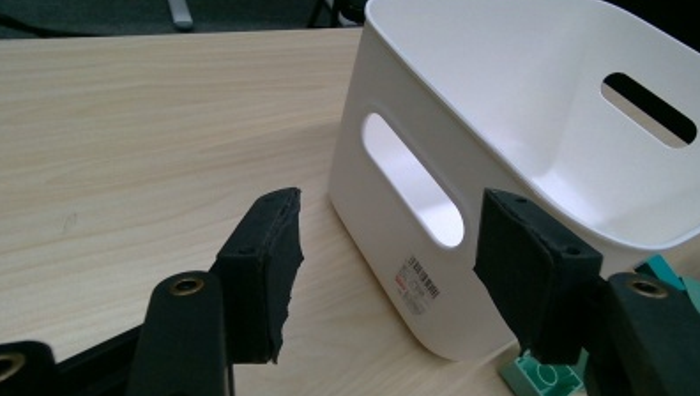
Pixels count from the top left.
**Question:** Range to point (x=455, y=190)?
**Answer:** Around 16.4 centimeters.

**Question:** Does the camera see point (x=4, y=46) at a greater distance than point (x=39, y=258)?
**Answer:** Yes.

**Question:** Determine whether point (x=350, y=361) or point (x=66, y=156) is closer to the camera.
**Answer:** Going with point (x=350, y=361).

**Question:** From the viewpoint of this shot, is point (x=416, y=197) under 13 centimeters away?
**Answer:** No.

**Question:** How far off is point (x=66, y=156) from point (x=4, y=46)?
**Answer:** That's roughly 14.9 centimeters.

